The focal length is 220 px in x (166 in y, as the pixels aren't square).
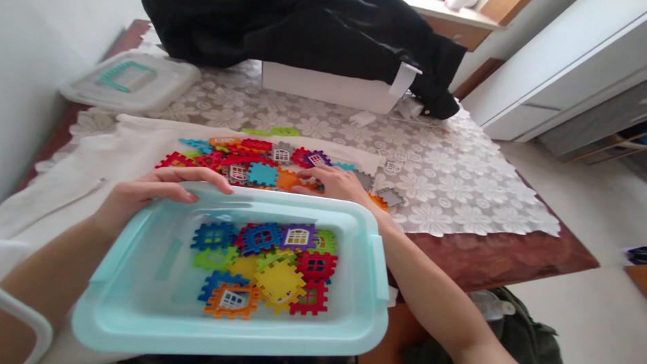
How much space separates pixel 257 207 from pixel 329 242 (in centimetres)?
12.7

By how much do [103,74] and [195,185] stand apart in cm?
45.7

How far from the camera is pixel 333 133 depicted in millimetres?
523

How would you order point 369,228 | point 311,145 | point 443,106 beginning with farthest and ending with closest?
point 443,106 > point 311,145 > point 369,228

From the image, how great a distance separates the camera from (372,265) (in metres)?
0.211

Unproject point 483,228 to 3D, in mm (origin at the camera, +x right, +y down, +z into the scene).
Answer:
(322, 126, 453)

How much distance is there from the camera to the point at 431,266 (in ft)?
0.951

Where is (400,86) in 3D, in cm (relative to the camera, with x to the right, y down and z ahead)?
(16.2, -27.0, 50.1)

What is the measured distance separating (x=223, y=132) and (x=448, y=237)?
0.501m

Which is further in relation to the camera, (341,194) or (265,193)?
(341,194)

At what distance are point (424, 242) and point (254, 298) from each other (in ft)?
1.026

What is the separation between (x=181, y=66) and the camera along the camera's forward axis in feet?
1.699

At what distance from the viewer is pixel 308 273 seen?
0.281m

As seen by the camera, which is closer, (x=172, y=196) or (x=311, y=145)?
(x=172, y=196)

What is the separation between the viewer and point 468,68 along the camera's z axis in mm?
2059

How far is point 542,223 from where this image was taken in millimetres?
516

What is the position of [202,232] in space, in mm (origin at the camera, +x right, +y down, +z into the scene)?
(-174, 97, 293)

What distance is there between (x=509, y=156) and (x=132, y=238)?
3.185 m

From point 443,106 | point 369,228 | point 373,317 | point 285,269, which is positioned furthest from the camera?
point 443,106

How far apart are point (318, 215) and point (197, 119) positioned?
0.363 meters

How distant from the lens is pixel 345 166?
1.512 feet

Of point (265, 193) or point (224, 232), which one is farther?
point (224, 232)

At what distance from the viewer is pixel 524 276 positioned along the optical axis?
41.2 centimetres
